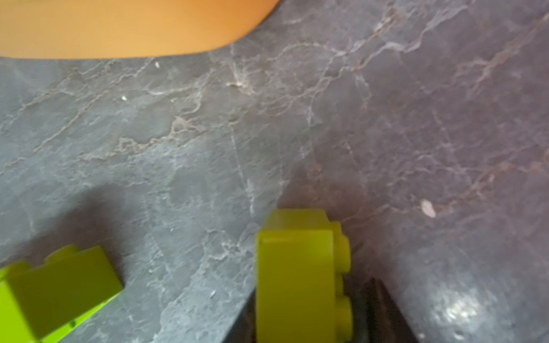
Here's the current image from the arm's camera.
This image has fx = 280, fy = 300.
### What's the range from the camera to point <428, 214>? Use inches. Number only.
3.6

### What's the range from the camera to point <277, 82>? Use inches. Number only.
4.0

### What's the range from the camera to point <320, 94>? Use inches. Number only.
3.9

### What's the range from the camera to point <291, 73>? Use inches. Number only.
4.0

### What's the range from the camera to point <123, 337>? Use inches. Number only.
4.8

### What's the range from the camera to point <81, 127>? Use inches. Number only.
4.9

### How far is point <320, 94> from point <12, 122>? Use inches. Number only.
5.1

### Quick one: depth of point <12, 122>? Use inches. Number only.
5.2

